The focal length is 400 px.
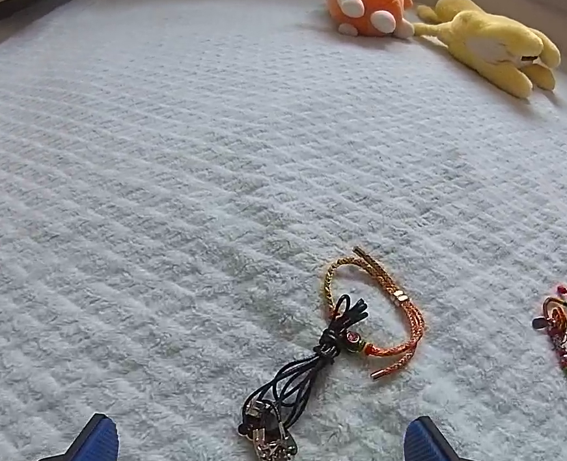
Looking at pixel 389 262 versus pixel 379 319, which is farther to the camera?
pixel 389 262

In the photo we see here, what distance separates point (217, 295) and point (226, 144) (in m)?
0.13

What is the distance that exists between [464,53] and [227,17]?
1.112 feet

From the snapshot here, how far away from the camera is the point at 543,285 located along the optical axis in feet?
0.75

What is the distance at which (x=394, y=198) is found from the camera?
26.2 cm

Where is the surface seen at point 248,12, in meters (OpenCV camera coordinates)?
(-0.048, -0.342, 0.554)

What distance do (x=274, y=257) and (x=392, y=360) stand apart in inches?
3.17

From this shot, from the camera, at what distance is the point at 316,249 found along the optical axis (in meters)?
0.22

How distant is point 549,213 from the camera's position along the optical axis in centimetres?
28.9

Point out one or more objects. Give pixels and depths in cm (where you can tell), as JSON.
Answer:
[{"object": "orange-gold braided bracelet", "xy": [383, 312]}, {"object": "pale blue blanket", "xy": [67, 189], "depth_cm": 23.7}]

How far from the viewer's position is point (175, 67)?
0.38 meters

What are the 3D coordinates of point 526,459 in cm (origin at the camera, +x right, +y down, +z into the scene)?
(12.1, 10.2, 14.3)

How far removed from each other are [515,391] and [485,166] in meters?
0.21

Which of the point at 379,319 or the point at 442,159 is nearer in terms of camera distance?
the point at 379,319

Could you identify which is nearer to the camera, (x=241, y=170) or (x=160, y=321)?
(x=160, y=321)

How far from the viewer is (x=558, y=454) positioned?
14.4cm

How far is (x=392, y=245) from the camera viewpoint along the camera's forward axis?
0.754 ft

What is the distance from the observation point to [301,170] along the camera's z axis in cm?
26.8
